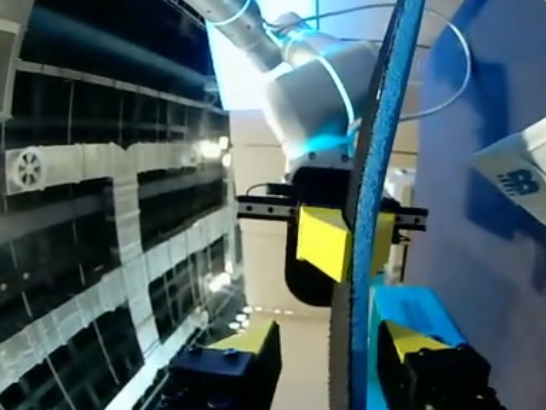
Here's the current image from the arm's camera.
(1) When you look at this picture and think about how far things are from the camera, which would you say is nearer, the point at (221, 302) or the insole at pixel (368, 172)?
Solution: insole at pixel (368, 172)
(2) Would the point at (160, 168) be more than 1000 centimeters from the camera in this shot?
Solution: no
